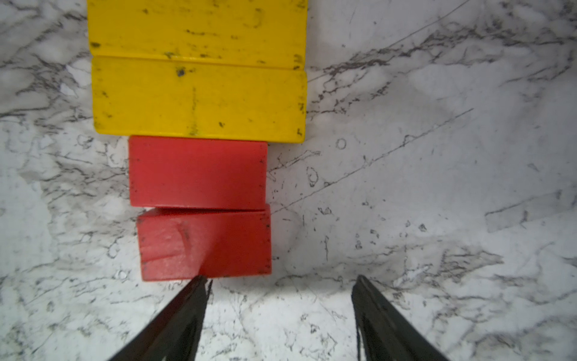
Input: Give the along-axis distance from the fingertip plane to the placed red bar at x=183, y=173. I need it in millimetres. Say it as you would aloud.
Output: Eighteen millimetres.
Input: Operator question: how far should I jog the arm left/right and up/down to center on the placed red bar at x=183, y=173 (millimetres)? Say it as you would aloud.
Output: Left forty-five millimetres, up forty-eight millimetres.
